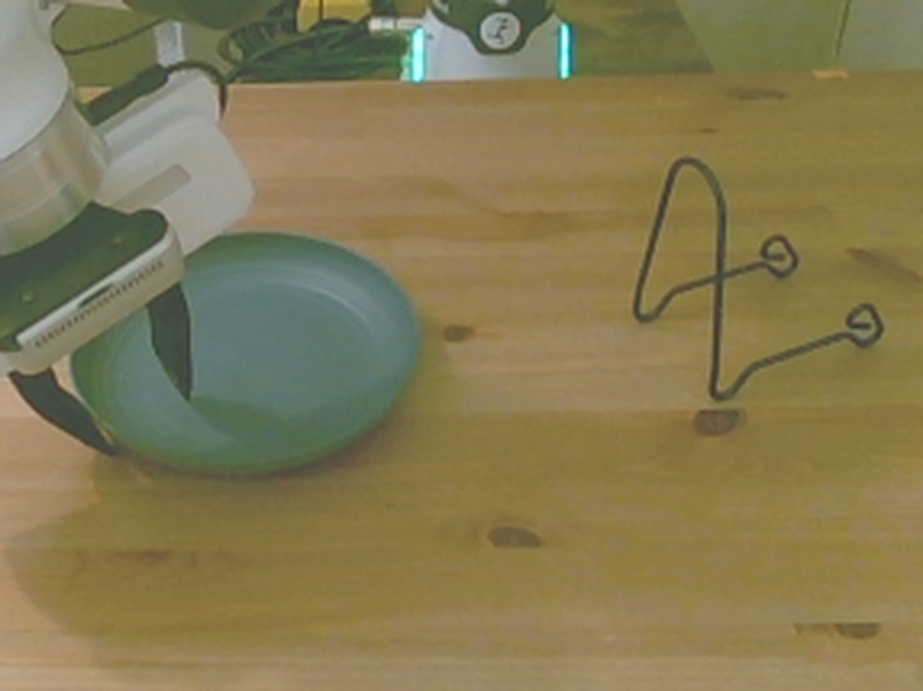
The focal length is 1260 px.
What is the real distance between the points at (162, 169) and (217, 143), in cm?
2.9
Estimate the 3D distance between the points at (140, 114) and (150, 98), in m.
0.009
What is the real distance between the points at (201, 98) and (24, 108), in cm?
11.3
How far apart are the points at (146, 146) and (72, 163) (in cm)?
5.0
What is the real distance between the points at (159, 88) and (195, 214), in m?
0.067
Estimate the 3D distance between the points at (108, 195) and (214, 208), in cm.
5.9
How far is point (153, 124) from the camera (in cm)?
56.9
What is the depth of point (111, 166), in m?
0.565
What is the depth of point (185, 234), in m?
0.610
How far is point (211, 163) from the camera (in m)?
0.597
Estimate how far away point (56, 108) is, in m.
0.515
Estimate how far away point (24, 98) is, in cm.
49.9
